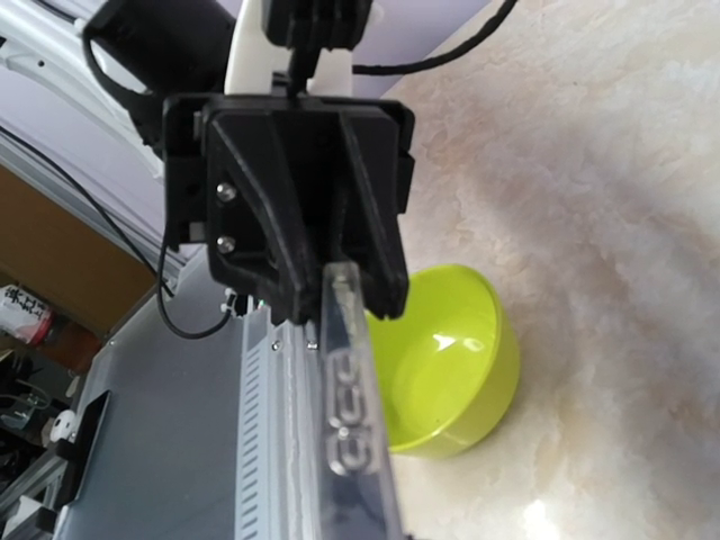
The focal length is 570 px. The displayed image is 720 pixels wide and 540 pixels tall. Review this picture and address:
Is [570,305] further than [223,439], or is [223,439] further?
[223,439]

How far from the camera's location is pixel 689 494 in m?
0.208

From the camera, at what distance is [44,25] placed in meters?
0.332

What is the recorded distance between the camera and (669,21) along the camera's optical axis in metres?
0.378

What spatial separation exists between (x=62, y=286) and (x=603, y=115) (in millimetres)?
1568

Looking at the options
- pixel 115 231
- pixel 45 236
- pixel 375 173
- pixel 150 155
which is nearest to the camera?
pixel 375 173

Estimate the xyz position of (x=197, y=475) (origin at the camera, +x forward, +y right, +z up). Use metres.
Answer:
(0.480, -0.138, -0.180)

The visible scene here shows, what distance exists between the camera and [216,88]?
10.64 inches

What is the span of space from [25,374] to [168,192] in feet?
11.514

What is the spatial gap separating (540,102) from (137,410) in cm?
55.7

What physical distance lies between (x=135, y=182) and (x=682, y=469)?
0.722 m

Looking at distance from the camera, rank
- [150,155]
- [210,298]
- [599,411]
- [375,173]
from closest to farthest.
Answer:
[375,173], [599,411], [150,155], [210,298]

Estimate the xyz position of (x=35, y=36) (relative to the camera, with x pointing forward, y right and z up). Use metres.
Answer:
(0.335, -0.211, 0.155)

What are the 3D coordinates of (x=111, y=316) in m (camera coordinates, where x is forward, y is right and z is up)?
(1.649, -0.730, -0.139)

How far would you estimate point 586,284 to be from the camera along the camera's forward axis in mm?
310

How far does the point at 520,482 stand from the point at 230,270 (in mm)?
178

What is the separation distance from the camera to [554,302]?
320 mm

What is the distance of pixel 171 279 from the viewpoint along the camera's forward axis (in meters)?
0.834

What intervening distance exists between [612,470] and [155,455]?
46.4 cm

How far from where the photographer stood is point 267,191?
0.551ft

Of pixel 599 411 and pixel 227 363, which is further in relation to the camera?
pixel 227 363

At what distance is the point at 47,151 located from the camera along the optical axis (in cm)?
70.7

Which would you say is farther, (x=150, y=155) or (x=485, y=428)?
(x=150, y=155)
